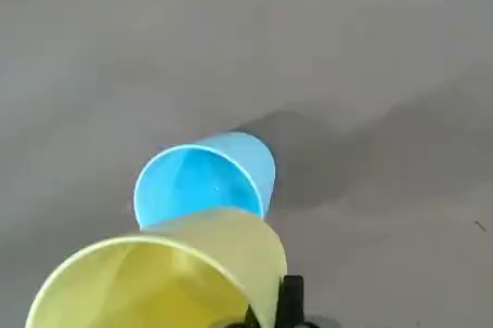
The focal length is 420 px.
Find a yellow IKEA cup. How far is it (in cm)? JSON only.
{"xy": [190, 274], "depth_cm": 18.8}
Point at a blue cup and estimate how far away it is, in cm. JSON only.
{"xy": [223, 170], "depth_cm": 30.7}
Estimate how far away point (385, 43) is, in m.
0.282
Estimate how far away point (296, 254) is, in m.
0.328
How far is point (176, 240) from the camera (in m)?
0.122
